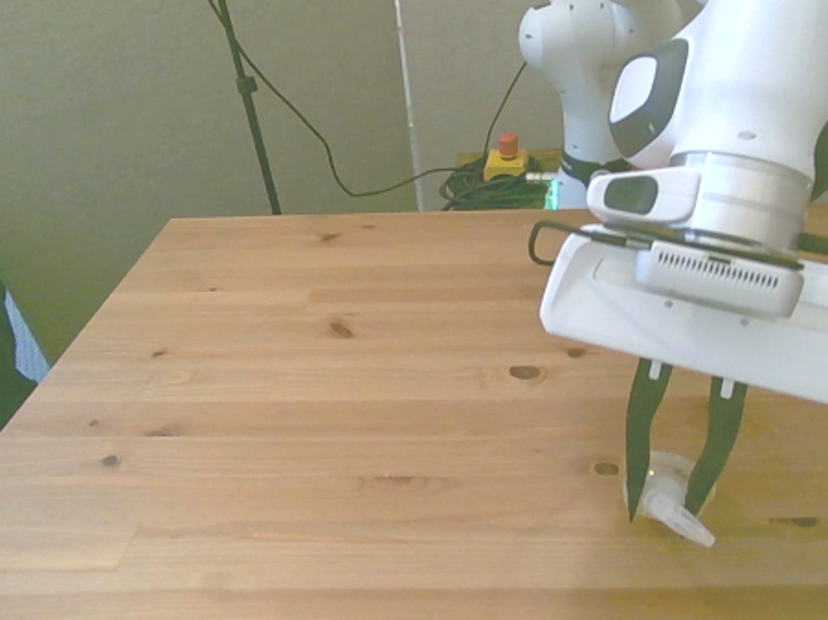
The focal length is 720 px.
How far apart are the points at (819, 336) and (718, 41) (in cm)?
18.1
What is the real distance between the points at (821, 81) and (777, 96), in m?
0.029
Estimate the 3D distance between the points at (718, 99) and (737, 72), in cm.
1.8
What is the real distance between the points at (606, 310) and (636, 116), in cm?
13.3
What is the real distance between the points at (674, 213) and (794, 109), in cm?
8.7
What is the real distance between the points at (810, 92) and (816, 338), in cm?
13.9
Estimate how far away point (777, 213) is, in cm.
40.6
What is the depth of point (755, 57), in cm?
40.6
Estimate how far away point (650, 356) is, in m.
0.441
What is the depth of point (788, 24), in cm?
40.4
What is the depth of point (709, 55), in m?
0.428
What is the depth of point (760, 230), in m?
0.404
